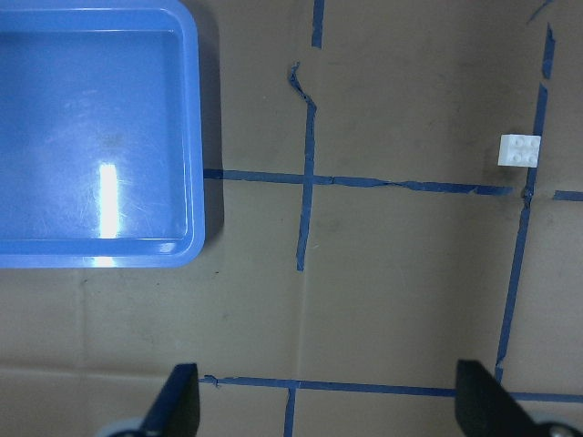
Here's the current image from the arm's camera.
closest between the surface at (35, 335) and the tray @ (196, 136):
The tray @ (196, 136).
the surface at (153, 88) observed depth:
43.3 cm.
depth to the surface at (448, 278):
46.9 cm.
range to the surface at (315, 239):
46.2 cm.
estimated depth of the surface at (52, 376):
49.0 cm.
